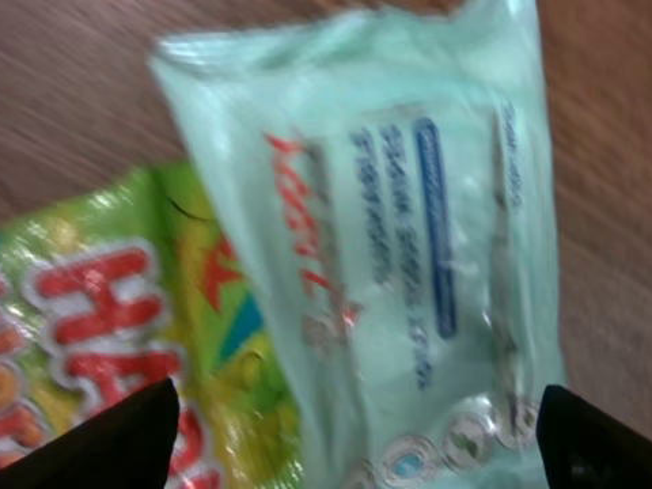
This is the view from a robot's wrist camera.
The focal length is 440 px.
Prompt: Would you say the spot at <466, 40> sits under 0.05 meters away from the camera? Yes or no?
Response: no

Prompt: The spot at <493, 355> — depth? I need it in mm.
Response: approximately 102 millimeters

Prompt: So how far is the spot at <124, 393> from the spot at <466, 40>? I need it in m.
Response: approximately 0.108 meters

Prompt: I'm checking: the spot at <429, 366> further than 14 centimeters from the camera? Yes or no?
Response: no

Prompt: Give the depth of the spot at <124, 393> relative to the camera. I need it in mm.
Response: approximately 101 millimeters

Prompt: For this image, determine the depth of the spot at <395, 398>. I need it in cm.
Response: approximately 10.1 centimeters

